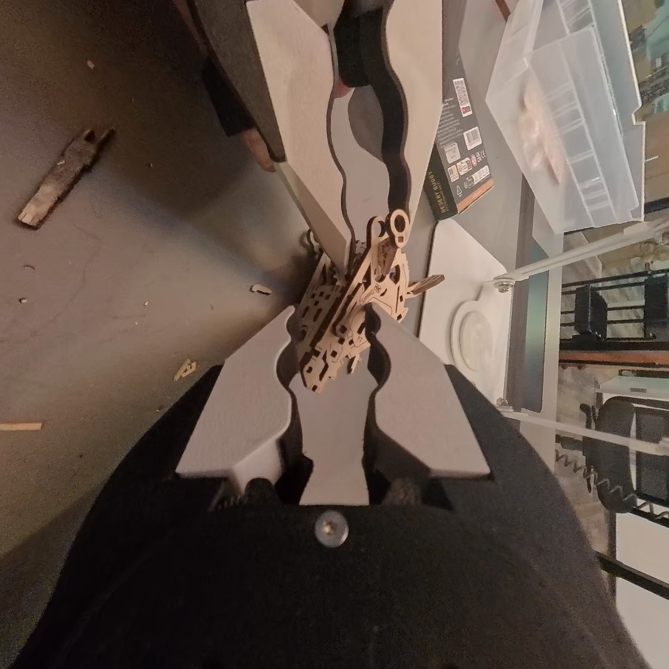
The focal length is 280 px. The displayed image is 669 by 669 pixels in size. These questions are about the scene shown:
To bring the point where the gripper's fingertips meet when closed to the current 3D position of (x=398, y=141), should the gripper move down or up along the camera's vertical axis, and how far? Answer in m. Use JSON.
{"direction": "up", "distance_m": 0.070}

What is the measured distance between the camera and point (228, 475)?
0.203ft

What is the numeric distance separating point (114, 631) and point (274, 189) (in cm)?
19.1

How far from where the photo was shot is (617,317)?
2870mm

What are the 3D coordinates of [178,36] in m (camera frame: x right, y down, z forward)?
(-0.082, -0.156, 0.147)

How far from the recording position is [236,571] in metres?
0.04

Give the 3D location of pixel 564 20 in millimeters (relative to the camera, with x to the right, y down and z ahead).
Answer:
(323, -440, 394)

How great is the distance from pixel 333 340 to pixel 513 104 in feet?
1.34

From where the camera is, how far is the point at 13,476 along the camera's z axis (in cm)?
10.6

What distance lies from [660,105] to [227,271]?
5.62 metres

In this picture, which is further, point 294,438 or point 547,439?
point 547,439

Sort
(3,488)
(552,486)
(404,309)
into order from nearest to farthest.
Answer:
(552,486)
(3,488)
(404,309)

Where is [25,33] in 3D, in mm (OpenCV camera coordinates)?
(-125, -121, 113)

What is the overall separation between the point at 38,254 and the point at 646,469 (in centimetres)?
233.8

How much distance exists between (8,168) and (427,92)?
0.552 ft

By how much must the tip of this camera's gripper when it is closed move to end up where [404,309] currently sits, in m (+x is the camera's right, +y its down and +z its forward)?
(0.042, 0.000, 0.019)

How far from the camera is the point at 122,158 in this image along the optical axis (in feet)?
0.43

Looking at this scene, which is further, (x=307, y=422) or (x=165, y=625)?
(x=307, y=422)

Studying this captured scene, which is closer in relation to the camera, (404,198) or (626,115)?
(404,198)

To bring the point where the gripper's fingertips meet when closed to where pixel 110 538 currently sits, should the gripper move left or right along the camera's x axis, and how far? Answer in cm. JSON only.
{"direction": "left", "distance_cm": 4.1}

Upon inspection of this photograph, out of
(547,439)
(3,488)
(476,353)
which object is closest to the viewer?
(3,488)

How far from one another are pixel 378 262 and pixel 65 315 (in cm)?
14.2

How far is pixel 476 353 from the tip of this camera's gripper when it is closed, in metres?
0.20

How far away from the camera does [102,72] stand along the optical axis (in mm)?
128

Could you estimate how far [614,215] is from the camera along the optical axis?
0.41m

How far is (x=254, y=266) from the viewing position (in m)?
0.17

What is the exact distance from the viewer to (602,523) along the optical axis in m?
2.99
